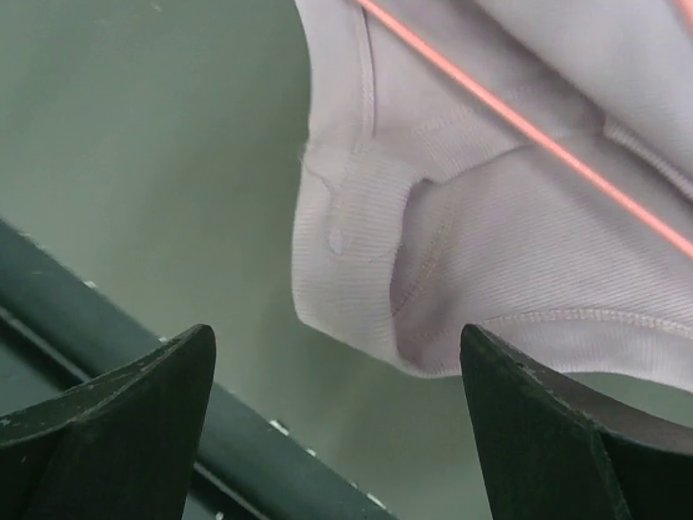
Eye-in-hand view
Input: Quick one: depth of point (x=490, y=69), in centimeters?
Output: 18.1 centimeters
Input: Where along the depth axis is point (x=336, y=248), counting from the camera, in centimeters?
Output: 16.6 centimeters
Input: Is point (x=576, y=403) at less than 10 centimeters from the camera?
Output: Yes
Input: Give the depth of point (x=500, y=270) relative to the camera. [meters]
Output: 0.180 meters
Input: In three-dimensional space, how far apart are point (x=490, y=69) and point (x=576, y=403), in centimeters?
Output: 13.6 centimeters
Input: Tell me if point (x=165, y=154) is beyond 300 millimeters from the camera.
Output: No
